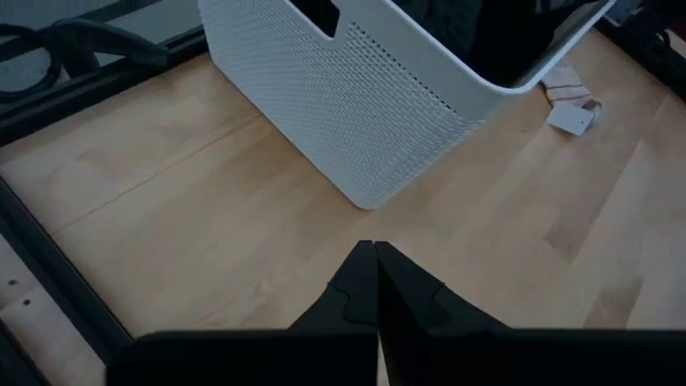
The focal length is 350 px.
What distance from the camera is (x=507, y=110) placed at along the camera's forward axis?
1.606 ft

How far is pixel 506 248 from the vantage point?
0.398 m

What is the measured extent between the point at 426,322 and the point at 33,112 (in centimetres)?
40.5

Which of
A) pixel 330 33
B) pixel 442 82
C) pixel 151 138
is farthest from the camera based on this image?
pixel 151 138

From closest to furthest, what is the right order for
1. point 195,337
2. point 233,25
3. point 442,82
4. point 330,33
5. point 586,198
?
point 195,337 → point 442,82 → point 330,33 → point 233,25 → point 586,198

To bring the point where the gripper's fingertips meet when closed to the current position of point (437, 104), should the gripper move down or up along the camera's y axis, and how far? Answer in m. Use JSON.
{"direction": "up", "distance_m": 0.070}

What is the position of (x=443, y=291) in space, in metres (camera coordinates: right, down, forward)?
(0.020, 0.020, 0.072)

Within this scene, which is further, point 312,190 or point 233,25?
point 312,190

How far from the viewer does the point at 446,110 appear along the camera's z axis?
190 millimetres

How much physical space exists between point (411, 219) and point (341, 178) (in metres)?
0.095

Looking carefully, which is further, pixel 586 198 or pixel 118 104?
pixel 586 198

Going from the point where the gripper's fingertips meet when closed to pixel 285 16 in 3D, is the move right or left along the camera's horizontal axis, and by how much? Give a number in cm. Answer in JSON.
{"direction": "left", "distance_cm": 5.2}

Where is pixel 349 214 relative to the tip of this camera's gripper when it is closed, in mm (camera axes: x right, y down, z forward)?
(-5, 1, 255)

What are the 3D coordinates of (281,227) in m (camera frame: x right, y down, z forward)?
(-0.063, 0.031, 0.341)

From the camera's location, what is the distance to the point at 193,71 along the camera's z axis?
387 millimetres

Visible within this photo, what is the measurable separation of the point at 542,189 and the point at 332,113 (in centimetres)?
32.2

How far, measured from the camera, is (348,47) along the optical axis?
0.701ft

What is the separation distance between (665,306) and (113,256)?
0.611 meters

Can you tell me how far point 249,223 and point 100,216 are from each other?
12.8 cm

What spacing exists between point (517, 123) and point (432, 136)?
1.100ft

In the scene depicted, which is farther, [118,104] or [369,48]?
[118,104]

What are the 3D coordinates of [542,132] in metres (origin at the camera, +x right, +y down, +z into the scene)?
(0.281, -0.091, 0.491)

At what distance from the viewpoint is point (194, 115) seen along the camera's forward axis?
14.43 inches

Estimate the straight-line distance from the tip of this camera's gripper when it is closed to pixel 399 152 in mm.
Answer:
151

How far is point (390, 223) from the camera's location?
37.3 centimetres

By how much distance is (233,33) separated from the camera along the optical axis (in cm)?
30.9

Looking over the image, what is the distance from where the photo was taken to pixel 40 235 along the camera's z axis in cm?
27.9
